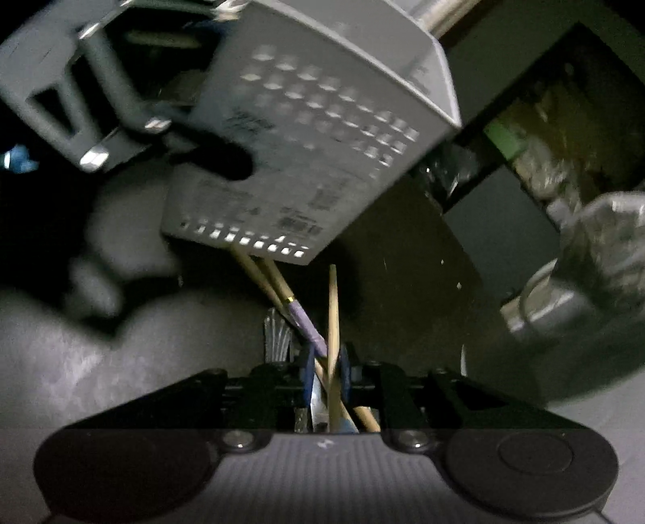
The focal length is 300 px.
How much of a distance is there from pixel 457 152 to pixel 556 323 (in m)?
1.30

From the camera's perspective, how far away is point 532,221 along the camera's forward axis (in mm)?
791

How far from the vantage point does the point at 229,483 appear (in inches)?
1.57

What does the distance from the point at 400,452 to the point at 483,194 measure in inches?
40.74

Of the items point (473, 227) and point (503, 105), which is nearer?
point (473, 227)

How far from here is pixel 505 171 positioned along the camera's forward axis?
820mm

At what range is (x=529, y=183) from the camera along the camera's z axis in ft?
4.65

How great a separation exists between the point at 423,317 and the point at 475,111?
180.7 cm

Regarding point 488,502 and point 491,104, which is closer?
point 488,502

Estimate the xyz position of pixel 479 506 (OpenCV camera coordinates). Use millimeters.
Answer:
(24, 36, 32)

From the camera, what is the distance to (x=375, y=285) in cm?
23.3

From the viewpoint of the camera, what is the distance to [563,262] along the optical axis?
316mm

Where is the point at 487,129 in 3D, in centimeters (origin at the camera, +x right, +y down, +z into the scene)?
(97.1, -89.7, 143.8)

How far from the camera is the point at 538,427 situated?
5.0 centimetres

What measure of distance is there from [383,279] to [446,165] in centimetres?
150.6

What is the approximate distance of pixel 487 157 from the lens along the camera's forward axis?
1515 mm

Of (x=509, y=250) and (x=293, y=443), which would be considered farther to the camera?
(x=509, y=250)

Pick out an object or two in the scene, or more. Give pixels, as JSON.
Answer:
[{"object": "purple handle", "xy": [306, 323]}]
